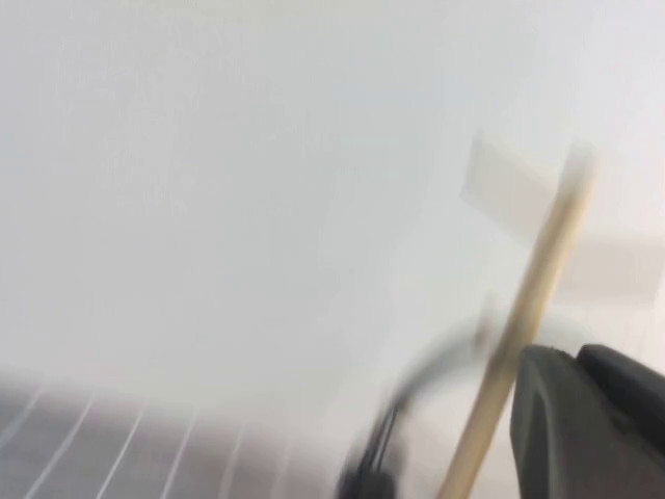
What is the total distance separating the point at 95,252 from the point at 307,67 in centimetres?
22.6

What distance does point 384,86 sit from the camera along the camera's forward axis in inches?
18.80

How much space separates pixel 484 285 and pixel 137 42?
0.34 meters

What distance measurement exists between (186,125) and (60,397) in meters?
0.26

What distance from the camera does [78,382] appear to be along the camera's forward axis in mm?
537

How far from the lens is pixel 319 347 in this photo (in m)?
0.55

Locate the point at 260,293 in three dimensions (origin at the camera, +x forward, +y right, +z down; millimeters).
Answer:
(531, -55, 30)

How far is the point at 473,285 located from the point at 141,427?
0.31 m

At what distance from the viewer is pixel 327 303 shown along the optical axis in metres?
0.54

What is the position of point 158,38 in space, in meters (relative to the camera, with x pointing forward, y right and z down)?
(0.463, -0.122, -0.160)

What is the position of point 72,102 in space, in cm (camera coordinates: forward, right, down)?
(47.7, -19.0, -11.7)

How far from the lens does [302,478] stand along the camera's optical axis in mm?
565

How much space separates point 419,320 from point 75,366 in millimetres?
295

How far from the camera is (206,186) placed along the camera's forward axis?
50.5cm

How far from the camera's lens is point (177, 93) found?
476 millimetres

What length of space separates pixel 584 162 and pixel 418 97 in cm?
14.6

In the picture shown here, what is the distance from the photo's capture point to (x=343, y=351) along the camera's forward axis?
0.55 meters

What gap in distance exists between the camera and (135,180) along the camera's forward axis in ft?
1.65
